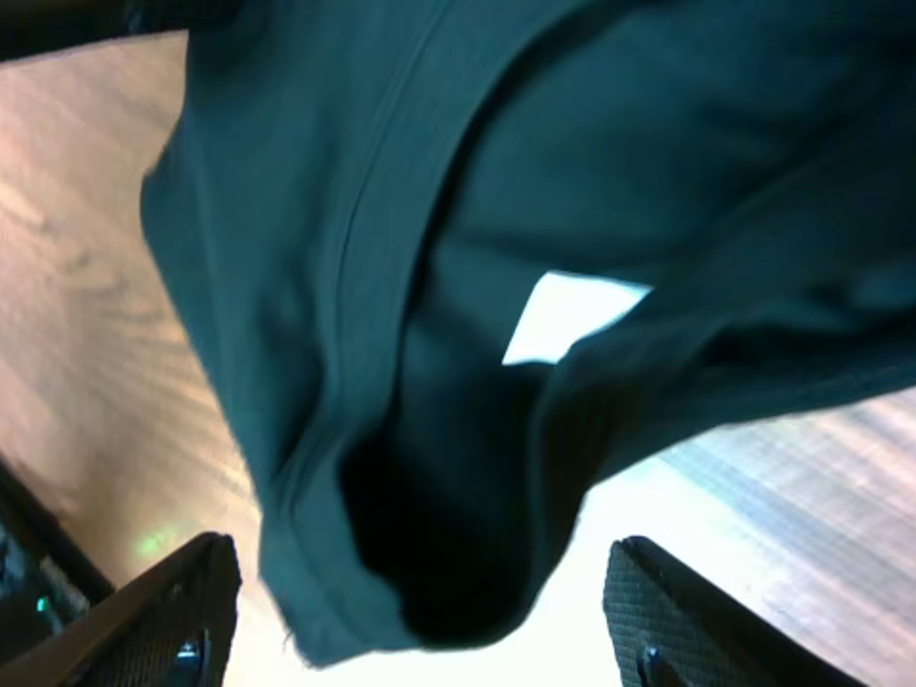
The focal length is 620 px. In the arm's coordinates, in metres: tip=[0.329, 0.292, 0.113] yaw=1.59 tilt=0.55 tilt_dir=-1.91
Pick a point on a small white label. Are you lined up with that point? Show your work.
Small white label: at (575, 304)
Going straight down, the gripper lands at: (609, 372)
Error right in the image ~ -0.009 m
Error up in the image ~ 0.023 m
Image right, in the arm's axes = (cos(yaw), sin(yaw)) = (cos(1.59), sin(1.59)) = (-0.019, 1.000)
Image up, in the arm's axes = (-sin(yaw), cos(yaw)) = (-1.000, -0.019)
Move = error right * image right + error up * image up = -0.009 * (-0.019, 1.000) + 0.023 * (-1.000, -0.019) = (-0.023, -0.009) m
Goal = tip + move = (0.329, 0.292) + (-0.023, -0.009) = (0.306, 0.283) m
Length of the move = sqrt((-0.023)**2 + (-0.009)**2) = 0.025 m
Lined up (within 0.02 m)? 0.025 >= 0.02, so no
